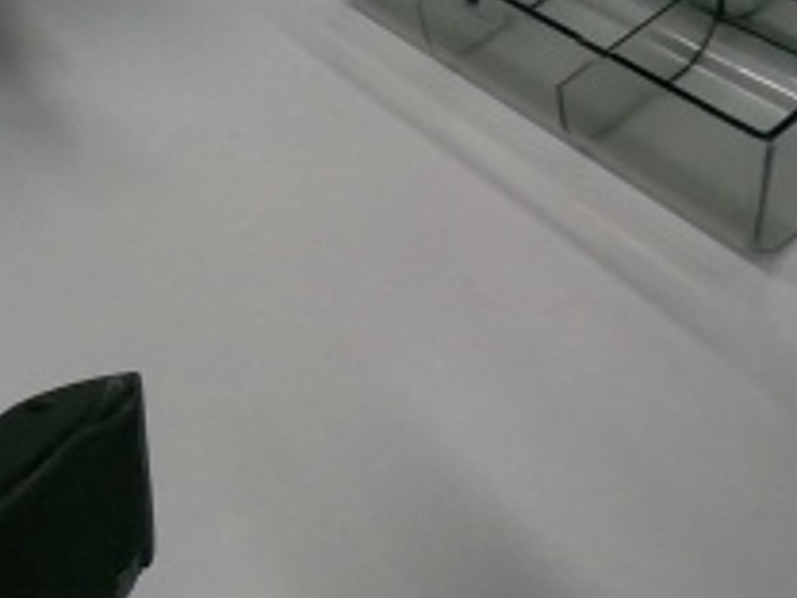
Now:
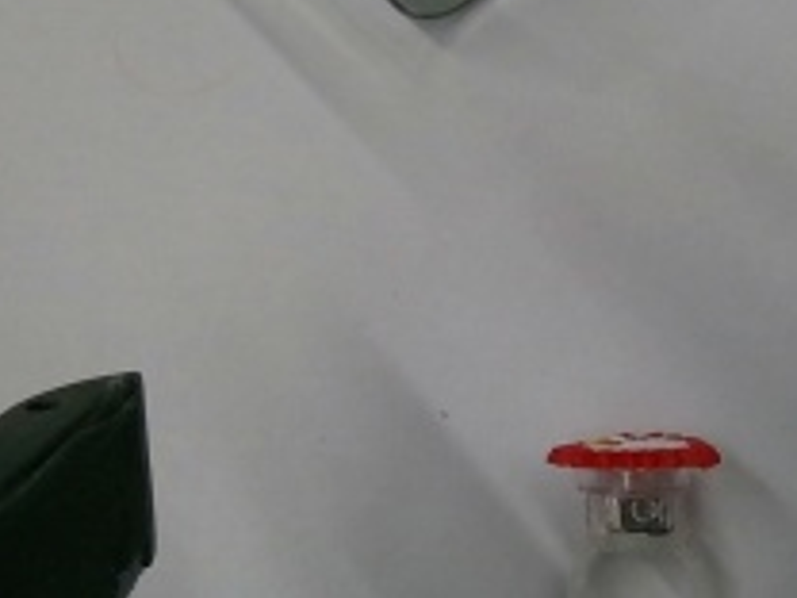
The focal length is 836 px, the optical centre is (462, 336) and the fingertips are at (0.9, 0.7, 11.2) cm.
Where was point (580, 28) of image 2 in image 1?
out of view
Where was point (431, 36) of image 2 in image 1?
[759, 267]
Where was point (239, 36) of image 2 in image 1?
[582, 267]
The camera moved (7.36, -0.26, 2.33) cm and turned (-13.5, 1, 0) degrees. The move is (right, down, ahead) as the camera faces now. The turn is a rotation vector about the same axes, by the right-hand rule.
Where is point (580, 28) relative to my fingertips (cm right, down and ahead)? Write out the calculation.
Match in image 1: out of view, so can't triangulate
Depth by eye ≈ 16.1 cm
Right of the camera = (x − centre x) × depth / focal length = (580 − 462) × 16.1 / 836 = 2.3 cm
Down from the camera = (y − centre y) × depth / focal length = (28 − 336) × 16.1 / 836 = -5.9 cm
From the fingertips = (right, down, depth) − fingertips = (2.3, -5.9, 16.1) − (0.9, 0.7, 11.2) = (1.4, -6.6, 4.9) cm
Between the fingers? no
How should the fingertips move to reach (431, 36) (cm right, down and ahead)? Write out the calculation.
Match in image 1: (759, 267)
Lens distortion: small
With the camera's turn undone = (759, 267) rotated by (13.5, -1, 0) degrees = (757, 62)
Shift in x = 757 − 431 = 326 px
Pixels from centre = 757 − 462 = 295 px
Depth = (focal length × move right − pixels from centre × move ahead) / shift = (836 × 7.36 − 295 × 2.33) / 326 = (6152.96 − 687.35) / 326 = 5465.61 / 326 = 16.8 cm
Right of the camera = (x − centre x) × depth / focal length = (431 − 462) × 16.8 / 836 = -0.6 cm
Down from the camera = (y − centre y) × depth / focal length = (36 − 336) × 16.8 / 836 = -6.0 cm
From the fingertips = (right, down, depth) − fingertips = (-0.6, -6.0, 16.8) − (0.9, 0.7, 11.2) = (-1.5, -6.7, 5.6) cm
Between the fingers? no
